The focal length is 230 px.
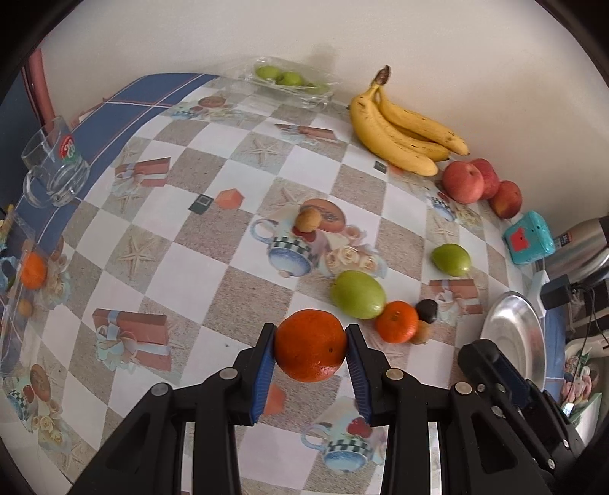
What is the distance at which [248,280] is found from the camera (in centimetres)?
20.8

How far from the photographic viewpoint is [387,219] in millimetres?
266

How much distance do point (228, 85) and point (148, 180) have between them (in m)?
0.267

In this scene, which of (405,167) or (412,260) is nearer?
(412,260)

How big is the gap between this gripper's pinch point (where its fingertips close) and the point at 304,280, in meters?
0.092

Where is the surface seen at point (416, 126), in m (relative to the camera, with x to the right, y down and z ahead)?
(0.172, -0.225, 0.294)

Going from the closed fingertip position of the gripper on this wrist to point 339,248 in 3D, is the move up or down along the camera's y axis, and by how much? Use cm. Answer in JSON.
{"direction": "up", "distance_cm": 5.5}

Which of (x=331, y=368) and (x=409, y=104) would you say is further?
(x=409, y=104)

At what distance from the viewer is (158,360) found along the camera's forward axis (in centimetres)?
16.2

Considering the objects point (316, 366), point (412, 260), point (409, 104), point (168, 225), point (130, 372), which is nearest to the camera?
point (316, 366)

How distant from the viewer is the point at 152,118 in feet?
0.838

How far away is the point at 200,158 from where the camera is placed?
24.5cm

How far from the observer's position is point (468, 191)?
0.284m

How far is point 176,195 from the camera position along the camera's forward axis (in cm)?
22.3

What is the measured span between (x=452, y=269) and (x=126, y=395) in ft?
1.194

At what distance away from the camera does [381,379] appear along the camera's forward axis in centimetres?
7.3

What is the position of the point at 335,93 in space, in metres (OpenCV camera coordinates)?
(0.050, -0.331, 0.353)

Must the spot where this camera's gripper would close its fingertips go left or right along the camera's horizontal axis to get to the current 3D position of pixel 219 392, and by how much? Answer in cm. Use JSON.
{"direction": "left", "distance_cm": 2.9}

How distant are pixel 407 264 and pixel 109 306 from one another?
0.322m

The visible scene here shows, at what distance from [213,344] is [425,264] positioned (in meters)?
0.243

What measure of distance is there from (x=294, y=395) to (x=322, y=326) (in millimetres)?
115

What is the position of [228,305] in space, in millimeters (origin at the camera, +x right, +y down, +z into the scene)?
(-70, 33, 195)

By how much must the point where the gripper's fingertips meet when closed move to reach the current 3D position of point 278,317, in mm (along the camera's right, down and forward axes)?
(-26, 8, 71)

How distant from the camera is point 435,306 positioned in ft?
0.705

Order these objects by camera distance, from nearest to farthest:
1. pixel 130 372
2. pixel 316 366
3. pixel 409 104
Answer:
pixel 316 366 < pixel 130 372 < pixel 409 104

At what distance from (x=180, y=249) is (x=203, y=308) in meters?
0.065

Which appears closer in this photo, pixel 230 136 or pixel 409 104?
pixel 230 136
